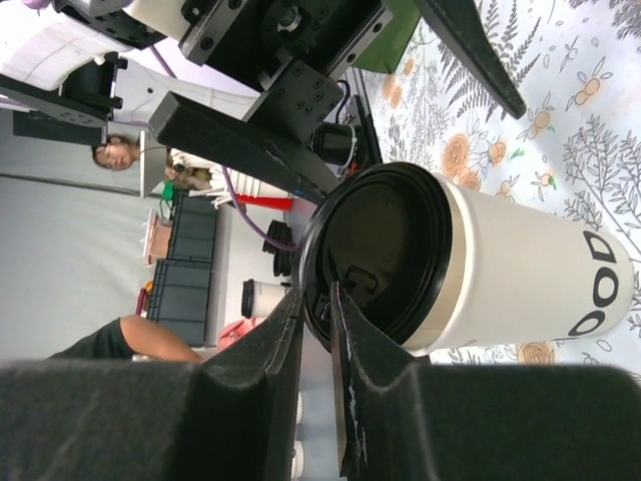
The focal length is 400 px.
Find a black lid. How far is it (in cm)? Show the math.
Pixel: (377, 237)
Edges: (300, 261), (450, 248)
Size in the image = sqrt((450 - 300)**2 + (261 - 248)**2) = 151 px
Physical size ~ 5.9 cm
Depth = focal length * physical size / size in the image = 400 * 5.9 / 151 = 15.6 cm
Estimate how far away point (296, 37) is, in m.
0.194
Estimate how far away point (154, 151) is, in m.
1.173
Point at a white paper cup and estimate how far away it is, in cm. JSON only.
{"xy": [451, 266], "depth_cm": 15.0}
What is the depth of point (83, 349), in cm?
114.8
